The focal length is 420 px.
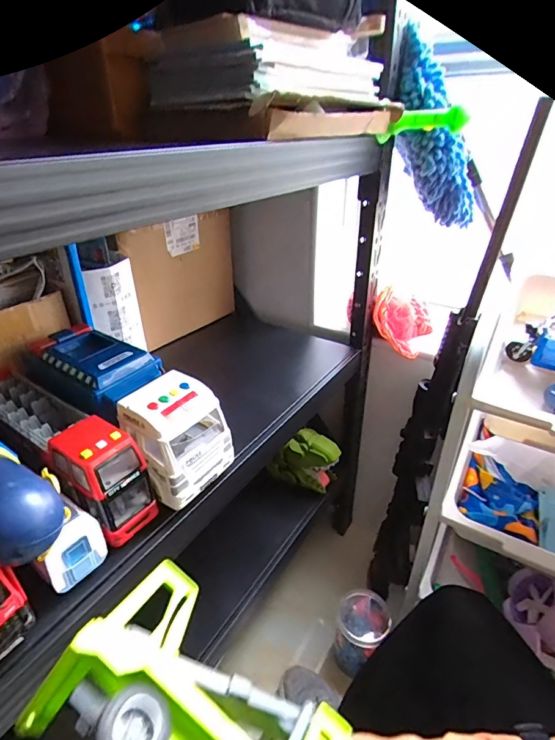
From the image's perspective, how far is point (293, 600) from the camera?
968mm

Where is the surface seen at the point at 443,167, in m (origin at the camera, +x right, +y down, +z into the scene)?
(0.243, -0.297, 0.612)

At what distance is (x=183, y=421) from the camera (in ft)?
1.446

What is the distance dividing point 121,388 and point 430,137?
1.774 ft

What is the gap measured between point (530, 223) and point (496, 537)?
0.417 meters

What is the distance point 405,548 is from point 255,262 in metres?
0.624

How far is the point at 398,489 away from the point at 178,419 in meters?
0.550

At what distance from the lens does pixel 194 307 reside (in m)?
0.827

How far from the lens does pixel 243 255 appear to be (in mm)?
868

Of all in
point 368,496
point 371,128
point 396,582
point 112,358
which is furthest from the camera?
point 368,496

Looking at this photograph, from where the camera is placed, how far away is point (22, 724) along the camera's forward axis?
26.9 cm

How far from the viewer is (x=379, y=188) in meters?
0.647

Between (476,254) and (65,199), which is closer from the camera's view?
(65,199)

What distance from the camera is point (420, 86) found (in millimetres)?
584

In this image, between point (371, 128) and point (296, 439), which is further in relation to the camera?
point (296, 439)

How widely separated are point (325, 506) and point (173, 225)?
75.9 cm

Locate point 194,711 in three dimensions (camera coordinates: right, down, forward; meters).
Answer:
(-0.050, 0.203, 0.248)

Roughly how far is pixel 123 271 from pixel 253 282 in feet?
1.042

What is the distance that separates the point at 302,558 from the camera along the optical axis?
40.56 inches

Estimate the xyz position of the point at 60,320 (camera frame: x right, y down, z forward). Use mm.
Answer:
(-303, -69, 582)

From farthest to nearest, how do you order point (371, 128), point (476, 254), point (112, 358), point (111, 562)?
point (476, 254) > point (371, 128) > point (112, 358) > point (111, 562)

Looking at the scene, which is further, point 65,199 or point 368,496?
point 368,496

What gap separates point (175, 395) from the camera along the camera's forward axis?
17.75 inches
